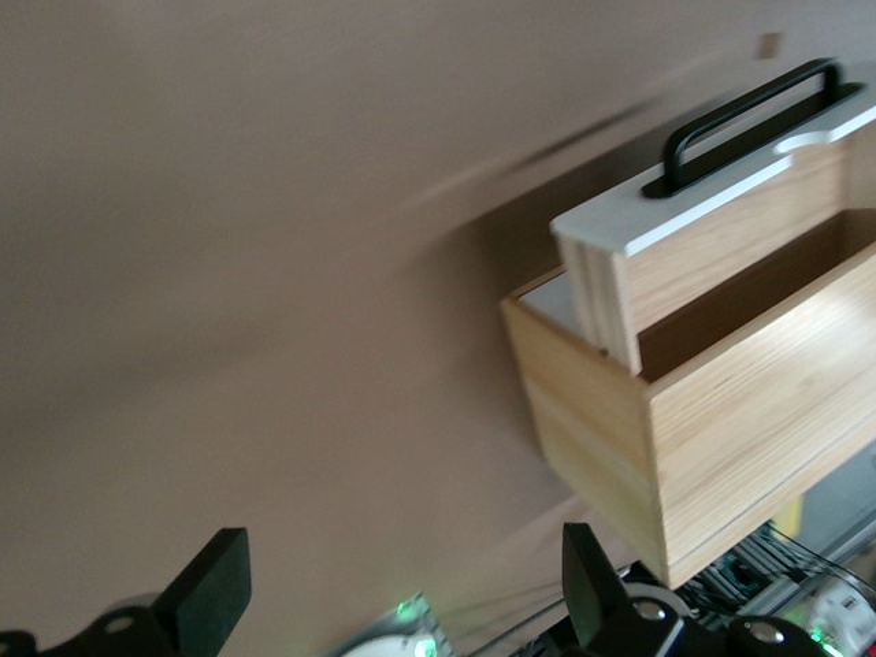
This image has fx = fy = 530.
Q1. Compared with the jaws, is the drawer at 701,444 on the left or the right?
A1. right

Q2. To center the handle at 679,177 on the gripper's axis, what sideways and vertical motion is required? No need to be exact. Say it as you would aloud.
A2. one hundred seventy millimetres right; one hundred fifty-one millimetres up

